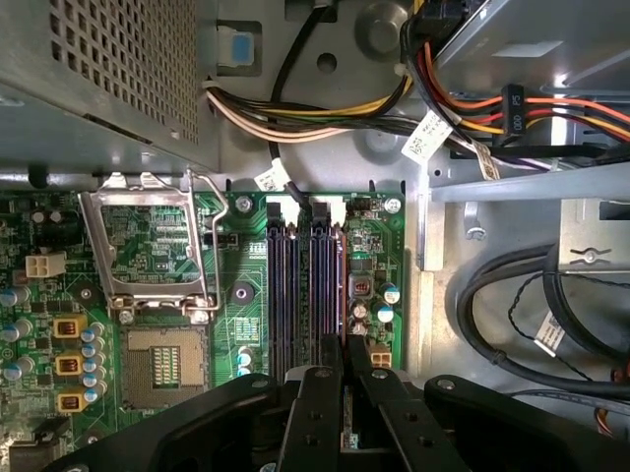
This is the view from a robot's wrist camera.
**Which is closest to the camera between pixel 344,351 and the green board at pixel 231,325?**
pixel 344,351

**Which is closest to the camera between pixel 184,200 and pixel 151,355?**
pixel 184,200

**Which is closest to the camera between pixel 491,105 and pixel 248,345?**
pixel 491,105

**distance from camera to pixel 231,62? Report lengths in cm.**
19

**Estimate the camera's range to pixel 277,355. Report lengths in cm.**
19

